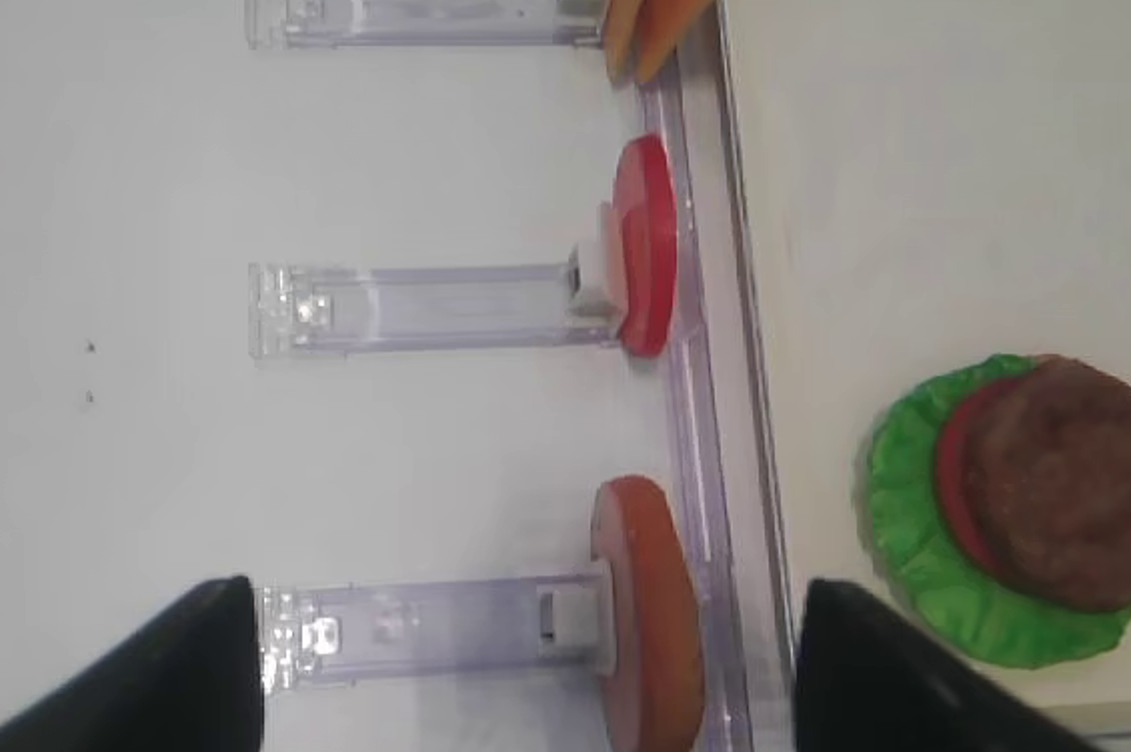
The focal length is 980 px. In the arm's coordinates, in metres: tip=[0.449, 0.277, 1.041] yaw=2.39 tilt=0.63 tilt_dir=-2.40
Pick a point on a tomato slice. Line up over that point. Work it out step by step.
Tomato slice: pixel (949, 453)
Where the gripper would land: (482, 634)
Gap right in the image: about 0.177 m
Gap up in the image: about 0.065 m
Image right, in the arm's axes = (cos(yaw), sin(yaw)) = (cos(2.39), sin(2.39)) = (-0.731, 0.683)
Image up, in the arm's axes = (-sin(yaw), cos(yaw)) = (-0.683, -0.731)
Move = gap right * image right + gap up * image up = 0.177 * (-0.731, 0.683) + 0.065 * (-0.683, -0.731) = (-0.174, 0.073) m
Goal = tip + move = (0.449, 0.277) + (-0.174, 0.073) = (0.275, 0.350) m
Length of the move = sqrt((-0.174)^2 + 0.073^2) = 0.189 m
Lined up before the move (within 0.02 m)? 0.189 >= 0.02, so no
